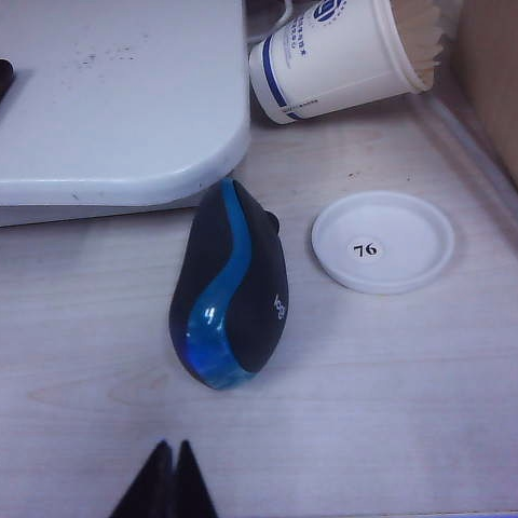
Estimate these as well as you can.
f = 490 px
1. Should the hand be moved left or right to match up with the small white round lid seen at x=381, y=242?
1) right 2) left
1) right
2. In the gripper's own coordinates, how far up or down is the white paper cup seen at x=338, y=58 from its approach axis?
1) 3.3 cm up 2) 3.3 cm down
1) 3.3 cm up
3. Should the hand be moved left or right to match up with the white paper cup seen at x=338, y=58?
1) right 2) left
1) right
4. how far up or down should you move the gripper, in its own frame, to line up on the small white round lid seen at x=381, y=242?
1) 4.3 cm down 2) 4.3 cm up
1) 4.3 cm down
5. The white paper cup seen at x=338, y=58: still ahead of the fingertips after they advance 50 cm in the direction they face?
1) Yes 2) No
2) No
